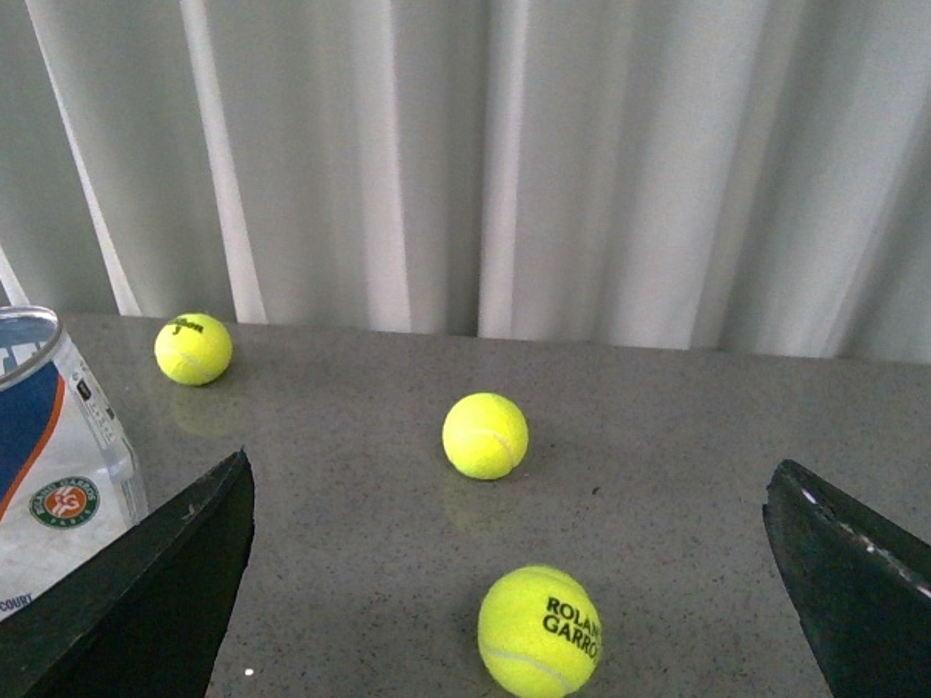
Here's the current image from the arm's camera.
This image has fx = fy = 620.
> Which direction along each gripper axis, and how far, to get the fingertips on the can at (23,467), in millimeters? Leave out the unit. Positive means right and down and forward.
[-173, 93, 102]
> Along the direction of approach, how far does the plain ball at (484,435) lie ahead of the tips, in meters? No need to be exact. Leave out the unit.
0.29
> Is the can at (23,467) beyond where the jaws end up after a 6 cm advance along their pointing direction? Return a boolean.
True
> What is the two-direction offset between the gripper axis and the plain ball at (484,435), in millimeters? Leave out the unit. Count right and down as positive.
[18, 229]
